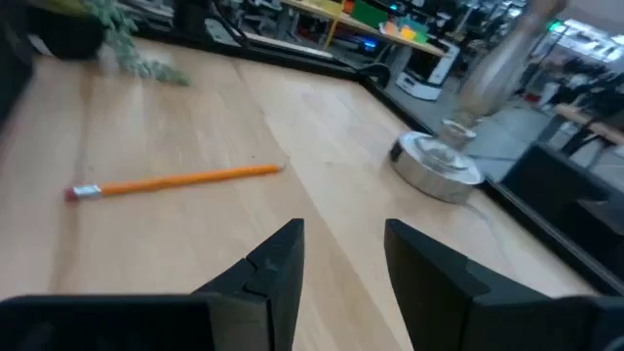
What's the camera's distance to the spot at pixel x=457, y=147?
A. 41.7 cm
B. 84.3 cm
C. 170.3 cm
A
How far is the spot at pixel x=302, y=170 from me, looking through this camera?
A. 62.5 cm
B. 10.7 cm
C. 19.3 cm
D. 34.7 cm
D
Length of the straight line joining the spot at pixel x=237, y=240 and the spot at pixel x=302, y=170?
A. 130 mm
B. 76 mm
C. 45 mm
A
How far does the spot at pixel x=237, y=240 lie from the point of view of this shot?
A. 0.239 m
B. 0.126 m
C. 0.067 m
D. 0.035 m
A
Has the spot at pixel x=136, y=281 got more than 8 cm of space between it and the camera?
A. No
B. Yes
B
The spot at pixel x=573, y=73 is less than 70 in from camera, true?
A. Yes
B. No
B
